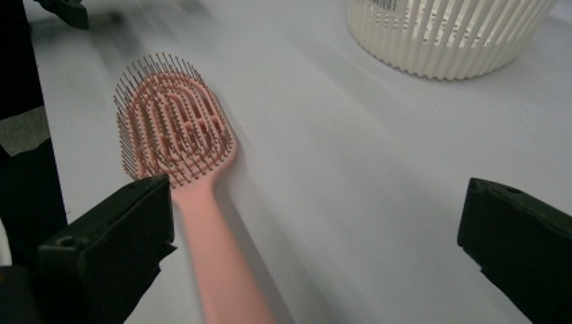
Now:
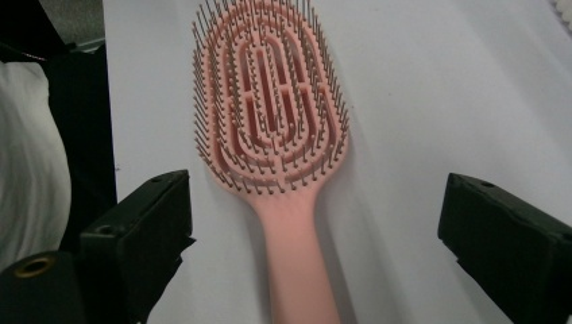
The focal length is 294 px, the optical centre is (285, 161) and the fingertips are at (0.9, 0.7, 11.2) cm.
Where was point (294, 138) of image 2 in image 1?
[196, 151]
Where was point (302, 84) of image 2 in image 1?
[199, 119]
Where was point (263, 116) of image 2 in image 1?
[174, 145]
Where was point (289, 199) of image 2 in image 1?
[194, 186]
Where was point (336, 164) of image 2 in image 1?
[227, 158]
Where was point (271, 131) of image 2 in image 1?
[180, 151]
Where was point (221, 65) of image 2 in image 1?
[140, 121]
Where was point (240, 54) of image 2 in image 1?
[153, 110]
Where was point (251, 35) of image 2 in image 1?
[159, 97]
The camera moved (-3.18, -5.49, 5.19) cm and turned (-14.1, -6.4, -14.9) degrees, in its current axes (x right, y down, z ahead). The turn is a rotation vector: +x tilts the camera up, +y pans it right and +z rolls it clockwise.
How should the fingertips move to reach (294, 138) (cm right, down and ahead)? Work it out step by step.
Match in image 1: (196, 151)
Lens distortion: small
Corrected for the turn = (196, 151) rotated by (14.1, 6.4, 14.9) degrees = (242, 59)
Disparity in y = 59 - 138 = -79 px
Pixels from centre = 59 - 161 = -102 px
Depth = (focal length * move down - pixels from centre * move ahead) / disparity = (294 * (-5.49) - (-102) * 5.19) / (-79) = (-1614.06 - (-529.38)) / (-79) = -1084.68 / (-79) = 13.7 cm
Right of the camera = (x - centre x) * depth / focal length = (294 - 285) * 13.7 / 294 = 0.4 cm
Down from the camera = (y - centre y) * depth / focal length = (138 - 161) * 13.7 / 294 = -1.1 cm
Offset = (right, down, depth) - fingertips = (0.4, -1.1, 13.7) - (0.9, 0.7, 11.2) = (-0.5, -1.8, 2.5) cm
Between the fingers? no
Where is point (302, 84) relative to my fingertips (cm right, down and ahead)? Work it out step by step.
Match in image 1: (199, 119)
Lens distortion: small
Corrected for the turn = (199, 119) rotated by (14.1, 6.4, 14.9) degrees = (252, 25)
Disparity in y = 25 - 84 = -59 px
Pixels from centre = 25 - 161 = -136 px
Depth = (focal length * move down - pixels from centre * move ahead) / disparity = (294 * (-5.49) - (-136) * 5.19) / (-59) = (-1614.06 - (-705.84)) / (-59) = -908.22 / (-59) = 15.4 cm
Right of the camera = (x - centre x) * depth / focal length = (302 - 285) * 15.4 / 294 = 0.9 cm
Down from the camera = (y - centre y) * depth / focal length = (84 - 161) * 15.4 / 294 = -4.0 cm
Offset = (right, down, depth) - fingertips = (0.9, -4.0, 15.4) - (0.9, 0.7, 11.2) = (0.0, -4.7, 4.2) cm
Between the fingers? no
